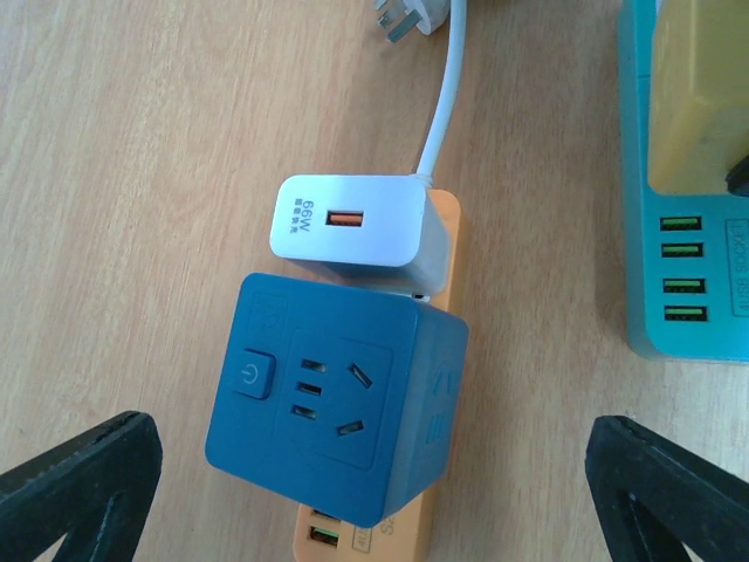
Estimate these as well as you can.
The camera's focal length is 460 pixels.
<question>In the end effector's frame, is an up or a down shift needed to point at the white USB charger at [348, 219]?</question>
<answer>up</answer>
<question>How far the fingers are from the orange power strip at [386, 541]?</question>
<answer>around 9.9 cm</answer>
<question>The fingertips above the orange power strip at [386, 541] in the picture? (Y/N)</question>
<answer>Y</answer>
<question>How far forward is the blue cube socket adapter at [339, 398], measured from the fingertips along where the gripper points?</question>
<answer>around 2.4 cm</answer>
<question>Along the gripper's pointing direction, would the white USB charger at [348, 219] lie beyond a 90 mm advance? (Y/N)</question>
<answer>N</answer>
